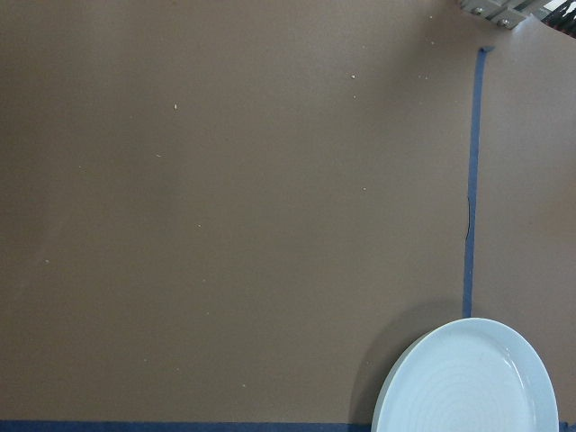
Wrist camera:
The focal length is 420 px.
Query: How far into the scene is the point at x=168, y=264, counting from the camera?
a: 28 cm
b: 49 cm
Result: a
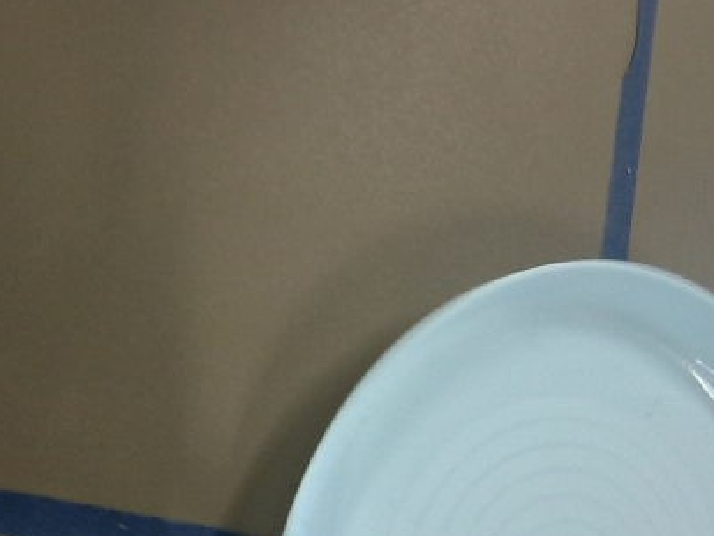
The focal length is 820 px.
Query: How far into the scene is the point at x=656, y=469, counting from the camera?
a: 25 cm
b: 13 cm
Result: a
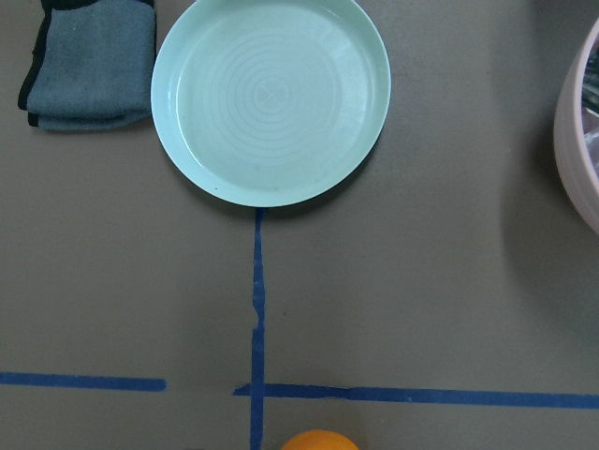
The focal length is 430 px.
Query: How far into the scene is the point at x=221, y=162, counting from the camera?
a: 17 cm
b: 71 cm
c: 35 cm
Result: c
